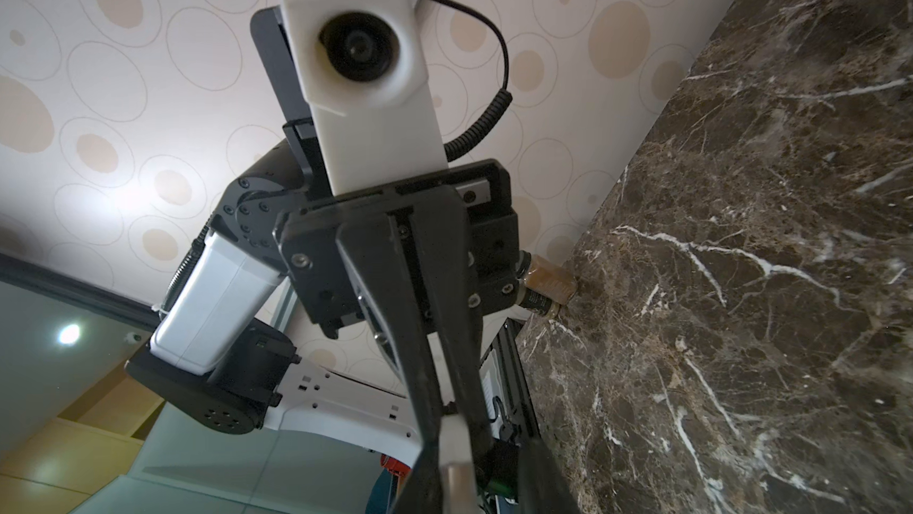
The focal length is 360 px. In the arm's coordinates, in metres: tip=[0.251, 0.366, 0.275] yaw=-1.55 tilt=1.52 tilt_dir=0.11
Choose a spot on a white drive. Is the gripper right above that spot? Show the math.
White drive: at (459, 470)
Where the gripper would land: (486, 460)
Gap right in the image ~ 0.003 m
Gap up in the image ~ -0.006 m
Image right, in the arm's axes = (cos(yaw), sin(yaw)) = (cos(-1.55), sin(-1.55)) = (0.021, -1.000)
Image up, in the arm's axes = (-sin(yaw), cos(yaw)) = (1.000, 0.021)
Move = gap right * image right + gap up * image up = 0.003 * (0.021, -1.000) + (-0.006) * (1.000, 0.021) = (-0.006, -0.003) m
Goal = tip + move = (0.251, 0.366) + (-0.006, -0.003) = (0.245, 0.363) m
Length of the move = sqrt((-0.006)**2 + (-0.003)**2) = 0.007 m
Lined up (within 0.02 m)? 0.007 < 0.02, so yes
